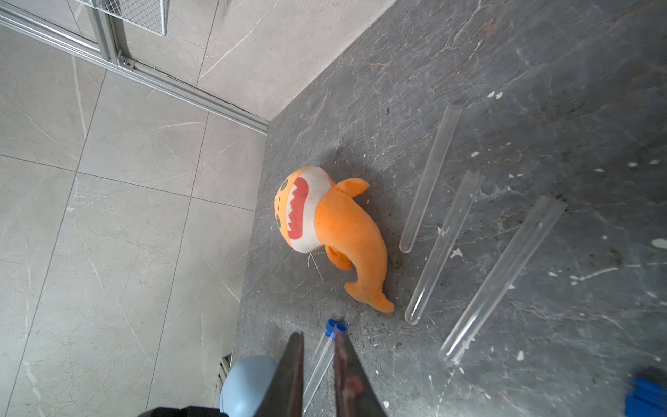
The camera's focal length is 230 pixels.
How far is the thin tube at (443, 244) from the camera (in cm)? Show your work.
Real size ≈ 15.2 cm
Opposite edges: (408, 323), (475, 173)
Apparent size = √((475 − 408)² + (323 − 173)²) = 164 px
Depth = focal length × real size ÷ apparent size = 230 × 15.2 ÷ 164 = 21.3 cm
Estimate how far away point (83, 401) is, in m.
0.538
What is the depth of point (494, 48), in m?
0.221
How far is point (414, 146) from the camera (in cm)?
27.7
